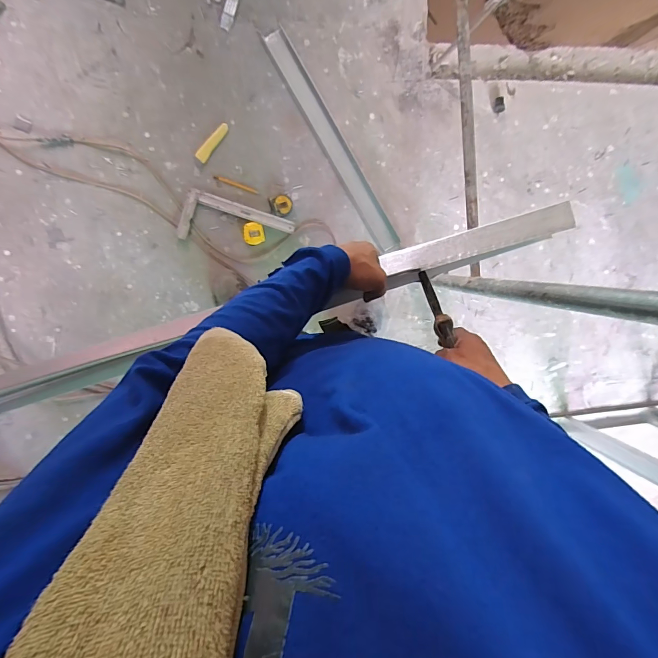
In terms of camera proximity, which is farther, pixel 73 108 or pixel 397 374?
pixel 73 108

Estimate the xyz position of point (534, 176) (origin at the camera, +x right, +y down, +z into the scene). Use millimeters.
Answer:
(699, -521, 1268)

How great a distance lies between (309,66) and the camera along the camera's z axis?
1.126 m

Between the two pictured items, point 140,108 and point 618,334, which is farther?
point 618,334

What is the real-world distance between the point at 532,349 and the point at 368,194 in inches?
32.54

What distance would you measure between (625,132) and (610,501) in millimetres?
1547

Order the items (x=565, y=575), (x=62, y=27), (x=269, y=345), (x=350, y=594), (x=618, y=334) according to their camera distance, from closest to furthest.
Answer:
(x=350, y=594) → (x=565, y=575) → (x=269, y=345) → (x=62, y=27) → (x=618, y=334)

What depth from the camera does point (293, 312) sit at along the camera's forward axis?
1.265 ft

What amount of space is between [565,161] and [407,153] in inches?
21.74

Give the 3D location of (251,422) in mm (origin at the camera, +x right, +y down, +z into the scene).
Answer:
(-40, 49, 193)

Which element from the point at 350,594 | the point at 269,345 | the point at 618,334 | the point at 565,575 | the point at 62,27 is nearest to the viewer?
the point at 350,594

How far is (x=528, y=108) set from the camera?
1.219 m

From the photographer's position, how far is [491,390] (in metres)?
0.287

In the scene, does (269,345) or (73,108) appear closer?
(269,345)

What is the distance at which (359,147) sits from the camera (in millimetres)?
1188

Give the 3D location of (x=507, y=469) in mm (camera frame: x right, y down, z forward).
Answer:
(105, 83, 220)

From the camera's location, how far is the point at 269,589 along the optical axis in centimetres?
13.9

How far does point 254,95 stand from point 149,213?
1.571ft

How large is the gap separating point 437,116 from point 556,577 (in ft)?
4.323

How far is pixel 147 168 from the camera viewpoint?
3.704ft

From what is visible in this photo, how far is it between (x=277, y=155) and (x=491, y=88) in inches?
28.19

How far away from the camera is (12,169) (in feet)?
3.541

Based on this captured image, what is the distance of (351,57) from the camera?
1.135m
